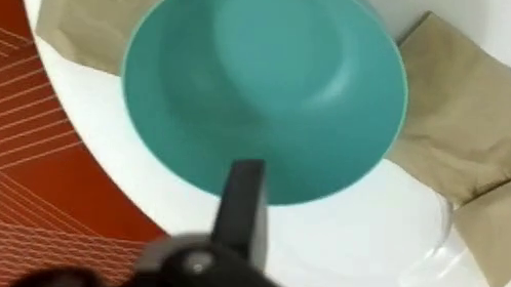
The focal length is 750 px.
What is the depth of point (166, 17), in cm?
44.9
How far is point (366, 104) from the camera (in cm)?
48.2
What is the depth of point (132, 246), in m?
0.975
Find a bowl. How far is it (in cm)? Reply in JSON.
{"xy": [263, 74], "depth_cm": 50.9}
